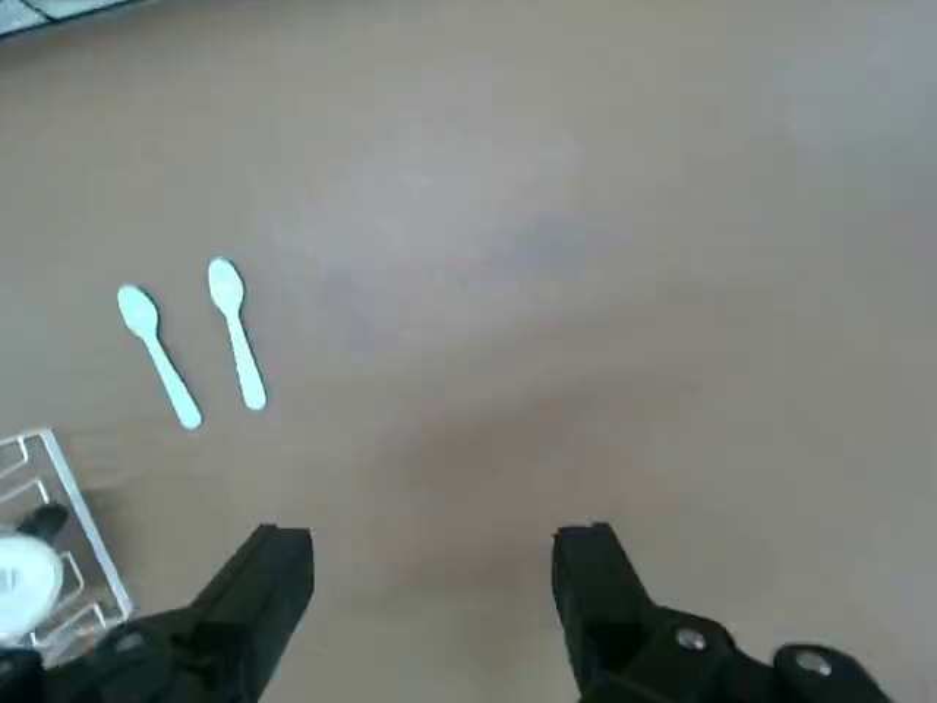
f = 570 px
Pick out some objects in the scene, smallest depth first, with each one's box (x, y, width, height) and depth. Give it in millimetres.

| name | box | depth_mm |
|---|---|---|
| white plastic spoon | [117, 286, 85, 145] | 574 |
| white plastic spoon | [208, 258, 58, 152] | 576 |
| white wire rack | [0, 429, 133, 236] | 625 |

